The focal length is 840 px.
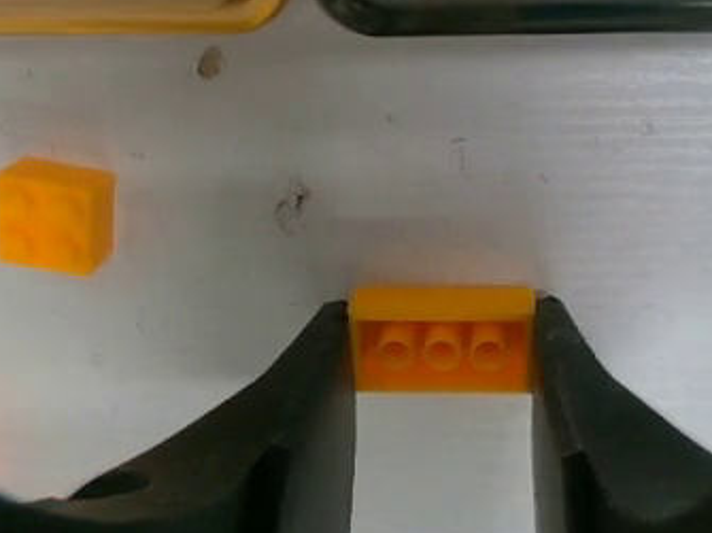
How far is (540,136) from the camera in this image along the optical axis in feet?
0.44

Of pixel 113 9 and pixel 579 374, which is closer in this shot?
pixel 113 9

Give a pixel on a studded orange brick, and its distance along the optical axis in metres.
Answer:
(441, 332), 0.140 metres

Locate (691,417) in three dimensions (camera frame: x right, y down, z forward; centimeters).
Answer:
(6.4, 2.9, 15.4)

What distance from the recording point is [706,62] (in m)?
0.13

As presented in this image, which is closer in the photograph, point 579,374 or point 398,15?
point 398,15

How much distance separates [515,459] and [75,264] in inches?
3.46

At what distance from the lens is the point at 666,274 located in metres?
0.14

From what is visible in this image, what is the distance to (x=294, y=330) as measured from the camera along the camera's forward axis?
158 millimetres

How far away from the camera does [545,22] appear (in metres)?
0.07

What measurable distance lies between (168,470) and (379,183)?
73 mm

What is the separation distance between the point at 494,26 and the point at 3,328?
12.8 centimetres

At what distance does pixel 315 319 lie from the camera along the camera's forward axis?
0.14 metres

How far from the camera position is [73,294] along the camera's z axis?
161mm

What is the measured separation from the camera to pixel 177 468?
0.271 ft

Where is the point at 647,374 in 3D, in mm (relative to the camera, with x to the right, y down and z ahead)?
(54, 20, 152)

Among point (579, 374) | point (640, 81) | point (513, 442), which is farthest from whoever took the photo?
point (513, 442)
